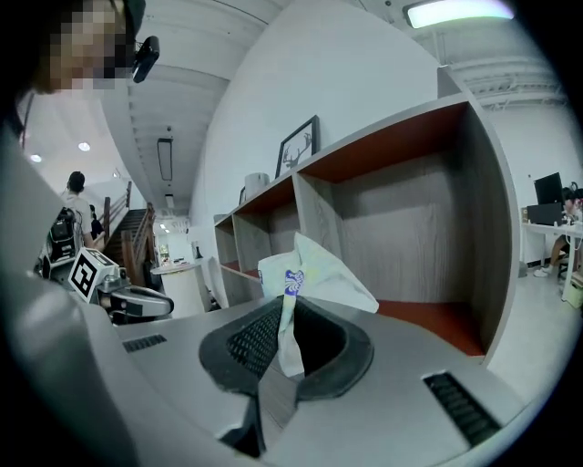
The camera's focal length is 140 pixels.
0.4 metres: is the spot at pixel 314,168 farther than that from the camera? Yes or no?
No
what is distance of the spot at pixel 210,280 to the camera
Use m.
1.684 metres
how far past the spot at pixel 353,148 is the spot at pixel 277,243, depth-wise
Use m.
0.338 metres
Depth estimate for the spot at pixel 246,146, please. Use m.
0.620 metres
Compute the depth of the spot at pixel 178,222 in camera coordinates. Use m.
3.708 metres
